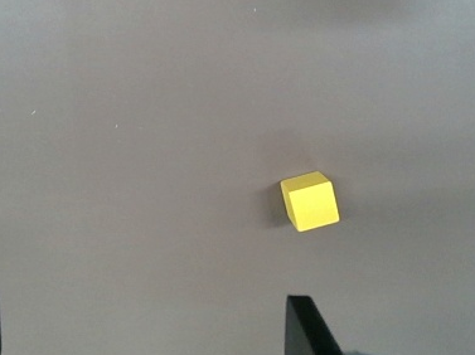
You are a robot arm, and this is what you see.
I'm about to grab the yellow block. How wide is it in mm?
59
